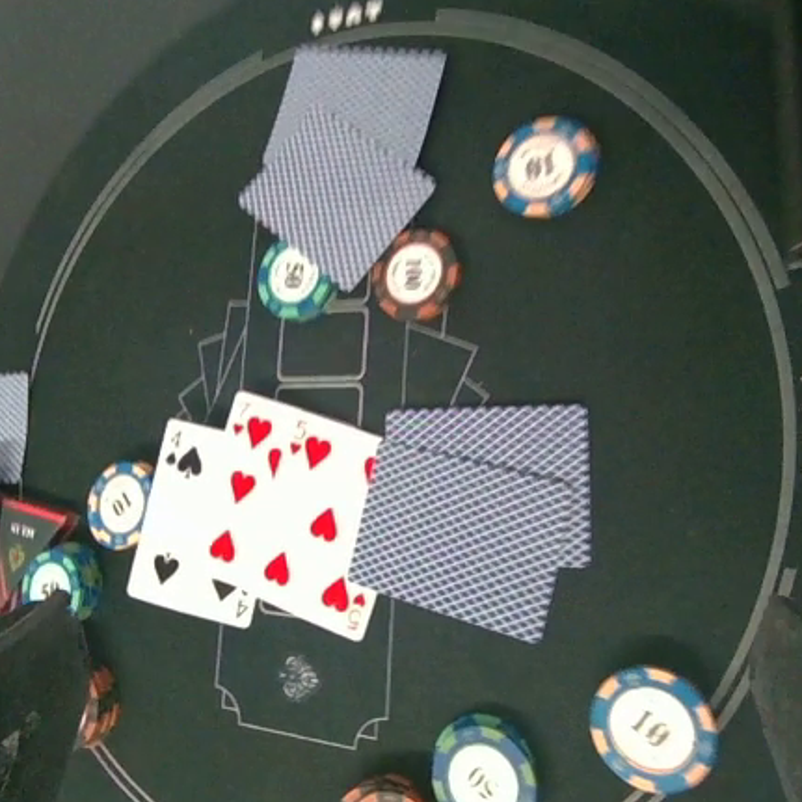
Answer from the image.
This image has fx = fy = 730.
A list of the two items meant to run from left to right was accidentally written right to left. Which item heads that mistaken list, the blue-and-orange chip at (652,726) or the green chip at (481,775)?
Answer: the blue-and-orange chip
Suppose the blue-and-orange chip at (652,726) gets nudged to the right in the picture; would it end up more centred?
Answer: no
